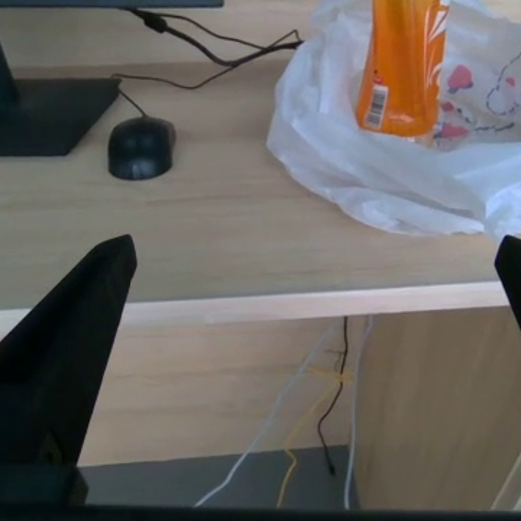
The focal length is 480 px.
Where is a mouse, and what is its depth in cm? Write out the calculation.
Pixel: (142, 142)
Edges: (109, 148), (172, 148)
Apparent size = 172 - 109 = 63 px
True size ≈ 5.0 cm
Depth = focal length · true size / apparent size = 480 · 5.0 / 63 = 38.1 cm
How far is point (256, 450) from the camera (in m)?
1.15
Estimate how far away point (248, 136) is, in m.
0.44
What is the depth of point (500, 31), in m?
0.45
